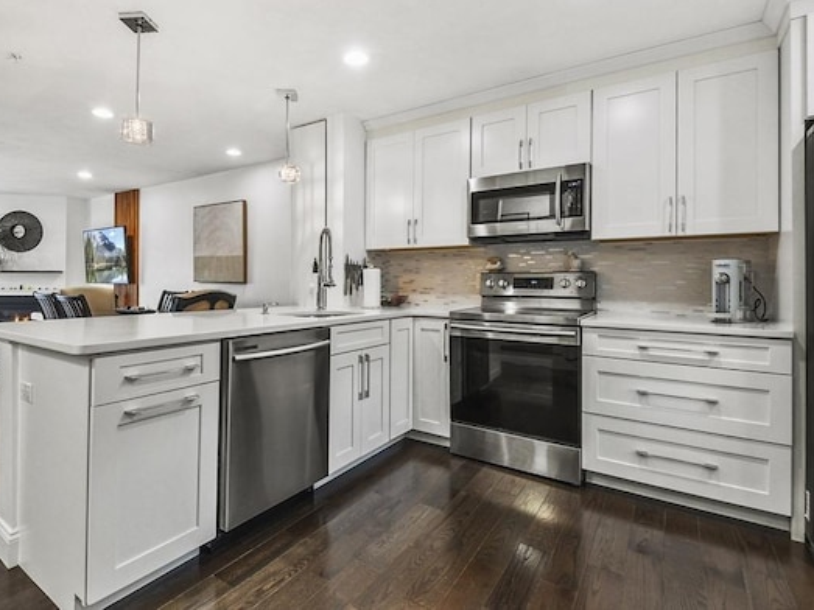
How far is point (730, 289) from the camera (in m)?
2.427
